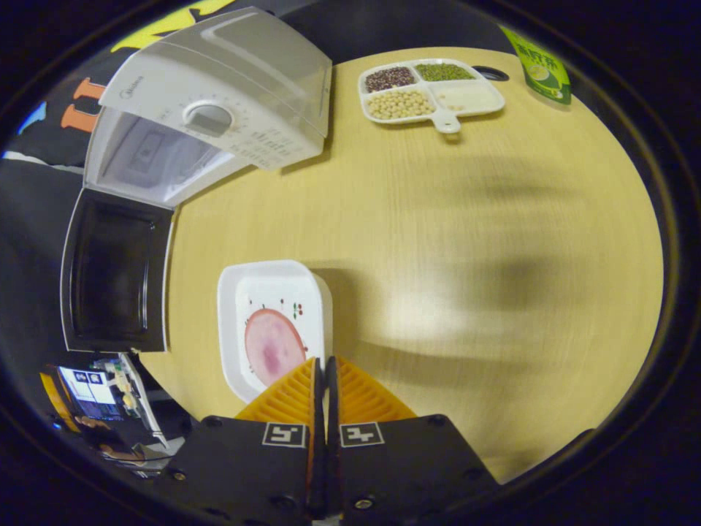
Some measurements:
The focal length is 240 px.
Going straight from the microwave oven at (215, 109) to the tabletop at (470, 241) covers 23cm.
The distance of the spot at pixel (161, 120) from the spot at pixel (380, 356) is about 30cm.
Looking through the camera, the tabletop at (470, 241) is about 16cm away.
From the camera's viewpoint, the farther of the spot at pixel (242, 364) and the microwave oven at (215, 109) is the spot at pixel (242, 364).
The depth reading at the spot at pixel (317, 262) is 22cm.
